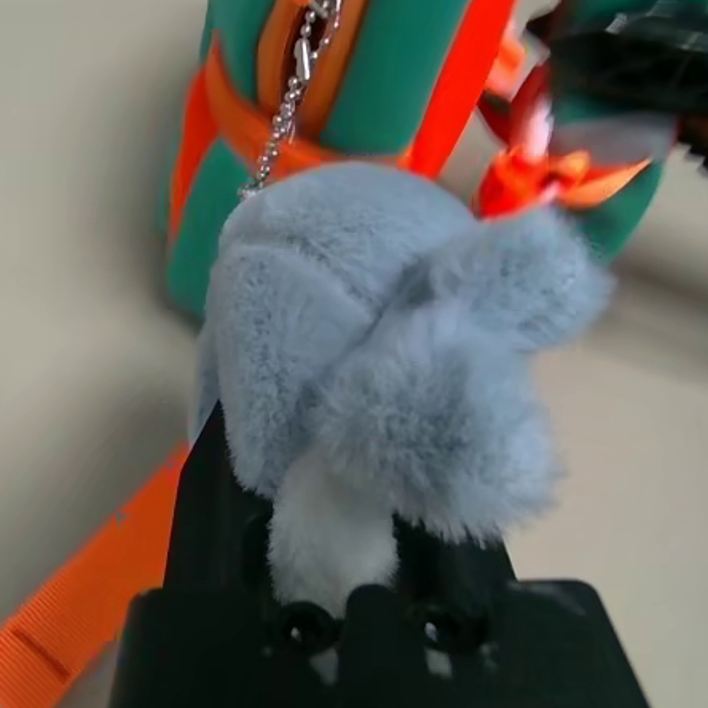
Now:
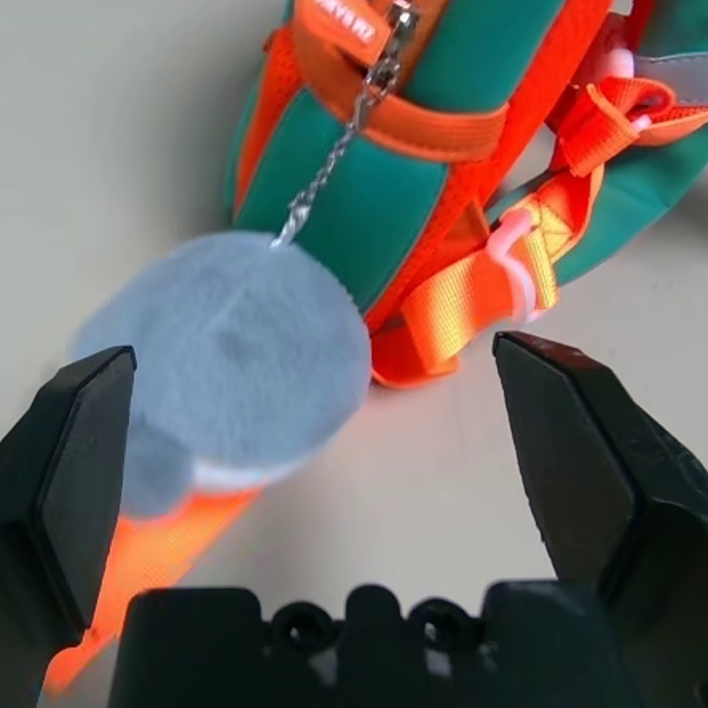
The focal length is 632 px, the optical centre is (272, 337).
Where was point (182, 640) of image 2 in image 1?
on the gripper
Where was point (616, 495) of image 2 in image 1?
on the gripper
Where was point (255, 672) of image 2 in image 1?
on the gripper
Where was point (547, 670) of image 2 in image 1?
on the gripper
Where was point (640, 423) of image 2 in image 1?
on the gripper
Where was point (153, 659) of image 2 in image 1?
on the gripper
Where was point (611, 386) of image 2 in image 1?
on the gripper
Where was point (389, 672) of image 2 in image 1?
on the gripper
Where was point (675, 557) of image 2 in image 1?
on the gripper
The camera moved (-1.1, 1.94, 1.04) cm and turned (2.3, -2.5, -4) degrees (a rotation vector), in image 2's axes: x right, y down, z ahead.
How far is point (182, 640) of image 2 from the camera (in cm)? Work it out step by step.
Same point in image 1: it moves with the camera, so can't triangulate
Depth ≈ 6.4 cm
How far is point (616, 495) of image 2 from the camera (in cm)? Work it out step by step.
Same point in image 1: it moves with the camera, so can't triangulate
Depth ≈ 8.3 cm
